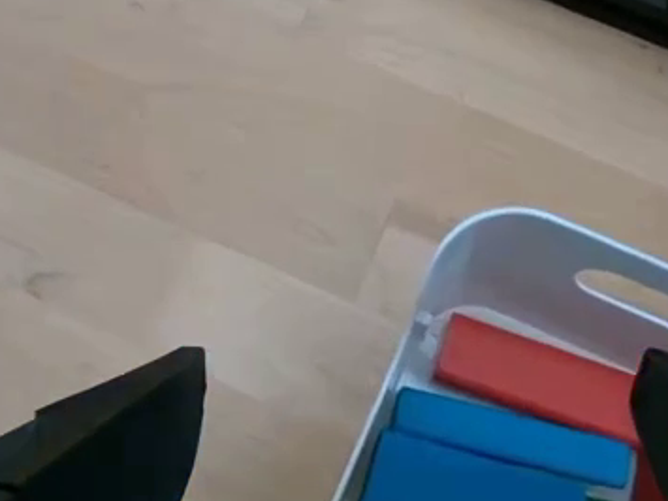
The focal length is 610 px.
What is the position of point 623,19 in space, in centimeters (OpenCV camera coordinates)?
(12.5, -9.9, 25.4)

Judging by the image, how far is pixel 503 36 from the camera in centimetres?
25.8

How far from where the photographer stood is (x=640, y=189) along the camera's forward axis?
239mm

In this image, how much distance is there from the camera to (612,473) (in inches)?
7.22

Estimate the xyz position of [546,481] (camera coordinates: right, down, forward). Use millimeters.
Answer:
(59, 64, 164)

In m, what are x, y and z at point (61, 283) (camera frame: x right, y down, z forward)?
(-0.103, 0.013, 0.234)

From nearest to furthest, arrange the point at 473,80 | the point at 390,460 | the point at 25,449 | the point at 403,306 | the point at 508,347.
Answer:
the point at 25,449 → the point at 390,460 → the point at 508,347 → the point at 403,306 → the point at 473,80

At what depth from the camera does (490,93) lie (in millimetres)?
252

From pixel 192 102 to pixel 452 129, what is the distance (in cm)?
10.7

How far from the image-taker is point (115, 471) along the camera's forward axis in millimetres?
75

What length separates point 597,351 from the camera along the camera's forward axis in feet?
0.693

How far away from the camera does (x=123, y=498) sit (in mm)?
77

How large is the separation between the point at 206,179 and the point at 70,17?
0.315ft

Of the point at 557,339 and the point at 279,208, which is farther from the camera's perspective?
the point at 279,208

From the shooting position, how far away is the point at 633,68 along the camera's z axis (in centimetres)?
25.3

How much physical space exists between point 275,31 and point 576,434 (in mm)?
197

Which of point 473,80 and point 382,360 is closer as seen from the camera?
point 382,360

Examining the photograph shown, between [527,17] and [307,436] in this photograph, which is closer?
[307,436]

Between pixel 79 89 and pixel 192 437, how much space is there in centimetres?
20.2

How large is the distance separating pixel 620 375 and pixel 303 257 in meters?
0.121

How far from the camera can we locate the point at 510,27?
0.260 metres

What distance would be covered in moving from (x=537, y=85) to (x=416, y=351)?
0.409 feet

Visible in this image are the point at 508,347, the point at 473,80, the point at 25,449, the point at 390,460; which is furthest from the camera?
the point at 473,80
